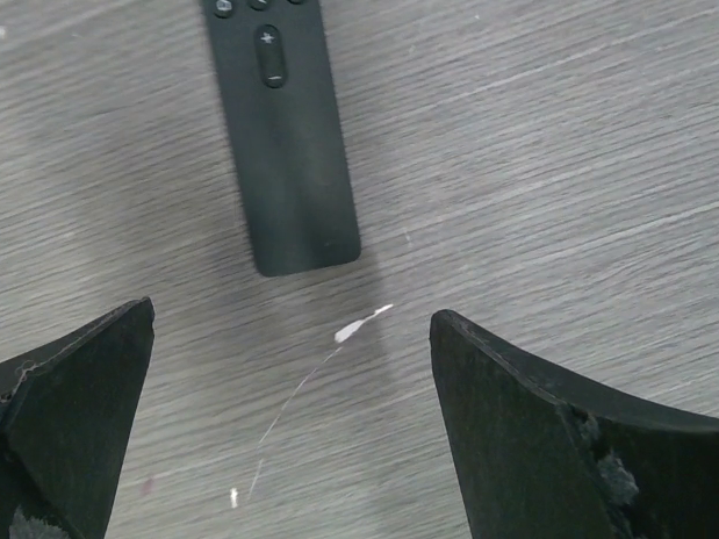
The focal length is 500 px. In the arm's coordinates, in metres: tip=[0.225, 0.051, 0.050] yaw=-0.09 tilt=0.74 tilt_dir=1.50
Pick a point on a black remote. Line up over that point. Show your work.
Black remote: pixel (264, 15)
Going straight down, the gripper lands at: (292, 291)
Error right in the picture ~ -0.010 m
Error up in the picture ~ 0.095 m
Picture right, in the arm's axes = (cos(yaw), sin(yaw)) = (cos(-0.09), sin(-0.09)) = (0.996, -0.090)
Picture up, in the arm's axes = (-sin(yaw), cos(yaw)) = (0.090, 0.996)
Move = error right * picture right + error up * picture up = -0.010 * (0.996, -0.090) + 0.095 * (0.090, 0.996) = (-0.001, 0.096) m
New position = tip + move = (0.225, 0.051) + (-0.001, 0.096) = (0.224, 0.147) m
Distance to move = sqrt((-0.001)**2 + 0.096**2) = 0.096 m
Lined up already (within 0.02 m)? 0.096 >= 0.02, so no
